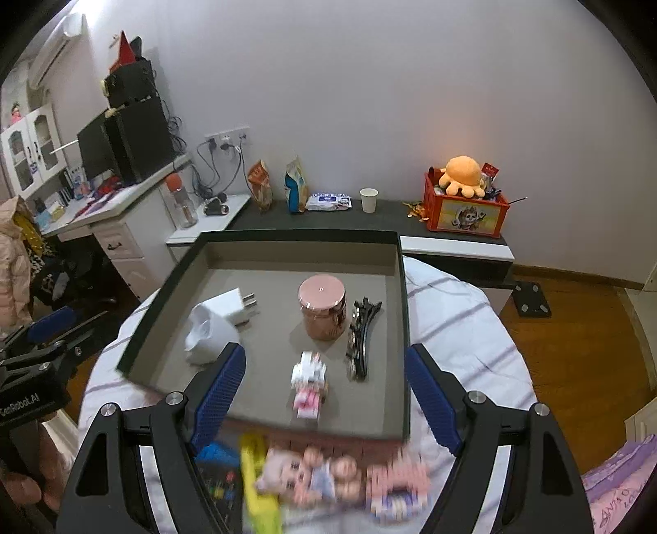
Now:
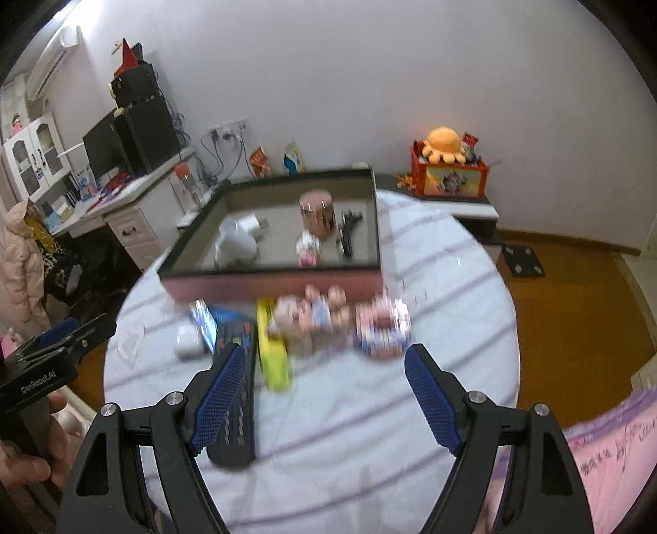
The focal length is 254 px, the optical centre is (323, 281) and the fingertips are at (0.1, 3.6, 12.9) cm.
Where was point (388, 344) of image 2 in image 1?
[402, 516]
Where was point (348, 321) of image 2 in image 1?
[356, 492]
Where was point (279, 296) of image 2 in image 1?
[270, 446]
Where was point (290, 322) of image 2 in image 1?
[283, 488]
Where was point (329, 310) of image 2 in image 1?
[333, 480]
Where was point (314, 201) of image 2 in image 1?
[318, 295]
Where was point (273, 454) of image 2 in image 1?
out of view
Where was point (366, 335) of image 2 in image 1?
[377, 509]
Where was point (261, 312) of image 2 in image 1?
[247, 457]
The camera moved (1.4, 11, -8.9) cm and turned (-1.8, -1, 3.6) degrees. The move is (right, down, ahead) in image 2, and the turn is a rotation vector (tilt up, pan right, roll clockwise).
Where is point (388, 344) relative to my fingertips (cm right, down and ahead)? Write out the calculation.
In image 1: (402, 516)
Lens distortion: too large to triangulate
Depth ≈ 21.2 cm
Right of the camera ≈ 5.7 cm
Down from the camera ≈ 5.5 cm
Offset = (right, down, depth) − fingertips = (5.7, 5.5, 21.2) − (0.1, 3.6, 12.9) = (5.6, 1.9, 8.3) cm
Is that point where the fingertips would close? no
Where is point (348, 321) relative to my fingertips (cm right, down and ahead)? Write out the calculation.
In image 1: (356, 492)
Lens distortion: too large to triangulate
Depth ≈ 22.6 cm
Right of the camera = (x − centre x) × depth ÷ focal length = (348 − 323) × 22.6 ÷ 254 = 2.2 cm
Down from the camera = (y − centre y) × depth ÷ focal length = (321 − 281) × 22.6 ÷ 254 = 3.6 cm
Offset = (right, down, depth) − fingertips = (2.2, 3.6, 22.6) − (0.1, 3.6, 12.9) = (2.1, 0.0, 9.7) cm
Is that point where the fingertips would close? no
